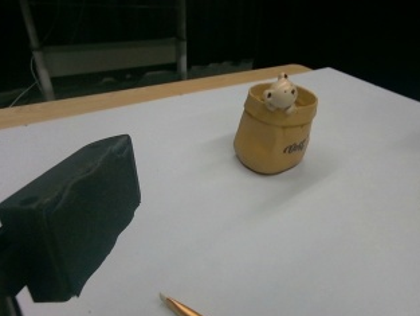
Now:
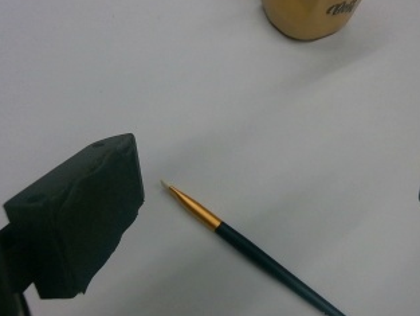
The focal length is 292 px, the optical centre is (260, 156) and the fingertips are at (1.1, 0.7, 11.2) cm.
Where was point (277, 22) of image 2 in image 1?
[248, 163]
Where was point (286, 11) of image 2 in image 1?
[253, 154]
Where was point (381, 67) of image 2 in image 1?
[336, 186]
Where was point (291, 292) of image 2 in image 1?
out of view
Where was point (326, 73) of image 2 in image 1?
[293, 195]
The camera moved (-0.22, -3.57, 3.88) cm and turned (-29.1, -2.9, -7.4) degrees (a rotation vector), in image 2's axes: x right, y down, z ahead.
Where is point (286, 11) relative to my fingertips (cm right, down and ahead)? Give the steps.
In image 1: (253, 154)
Lens distortion: small, but there's too little parallax to triangulate reliably
Estimated depth: about 22.4 cm
Right of the camera = (x - centre x) * depth / focal length = (286 - 260) * 22.4 / 292 = 2.0 cm
Down from the camera = (y - centre y) * depth / focal length = (11 - 156) * 22.4 / 292 = -11.1 cm
Offset = (right, down, depth) - fingertips = (2.0, -11.1, 22.4) - (1.1, 0.7, 11.2) = (0.9, -11.8, 11.2) cm
If I closed now, would that point be between the fingertips? no
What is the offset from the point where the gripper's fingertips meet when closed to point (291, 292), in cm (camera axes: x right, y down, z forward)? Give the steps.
In image 1: out of view, so can't triangulate
Estimated depth: about 15.6 cm
Right of the camera = (x - centre x) * depth / focal length = (291 - 260) * 15.6 / 292 = 1.7 cm
Down from the camera = (y - centre y) * depth / focal length = (292 - 156) * 15.6 / 292 = 7.3 cm
Offset = (right, down, depth) - fingertips = (1.7, 7.3, 15.6) - (1.1, 0.7, 11.2) = (0.6, 6.6, 4.4) cm
If I closed now, would that point be between the fingertips? no
